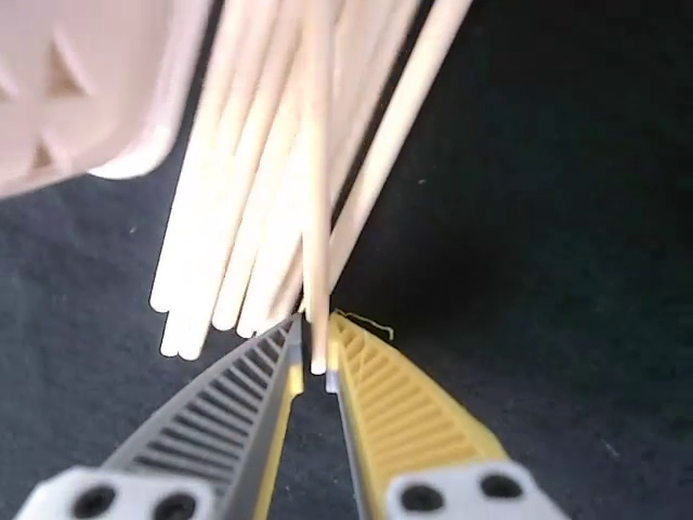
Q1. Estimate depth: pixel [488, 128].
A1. Approx. 10.1 cm

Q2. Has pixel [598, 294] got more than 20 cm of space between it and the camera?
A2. No

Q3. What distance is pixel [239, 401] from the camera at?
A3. Approx. 9.6 cm

